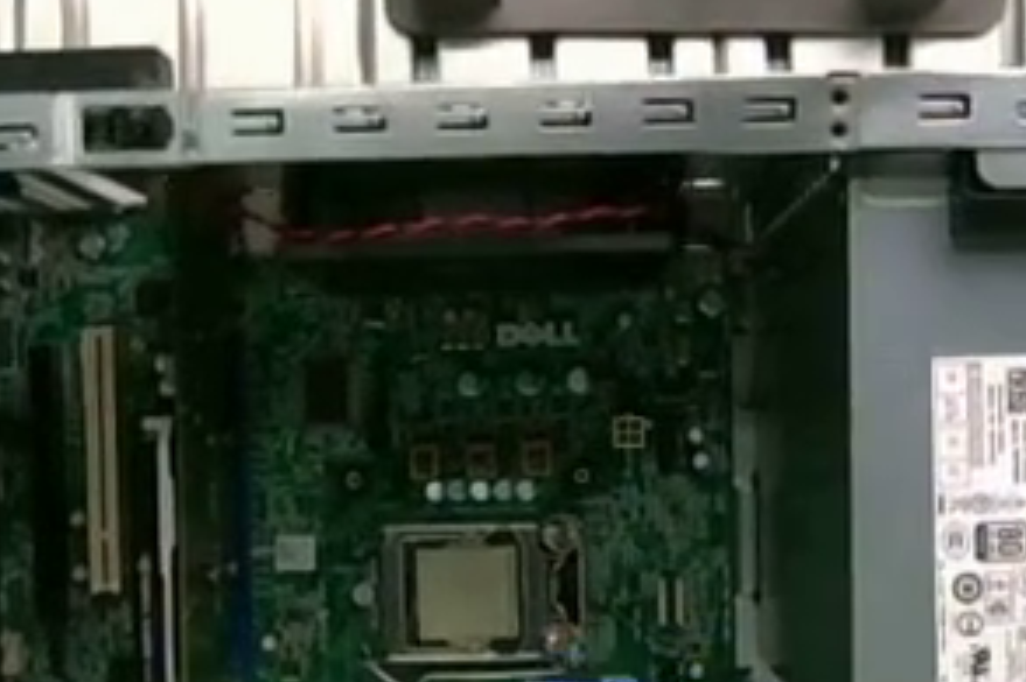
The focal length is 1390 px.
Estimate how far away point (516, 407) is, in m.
0.454
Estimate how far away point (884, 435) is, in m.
0.313
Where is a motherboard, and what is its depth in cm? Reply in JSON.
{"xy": [316, 508], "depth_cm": 45.6}
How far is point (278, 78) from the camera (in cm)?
46.4
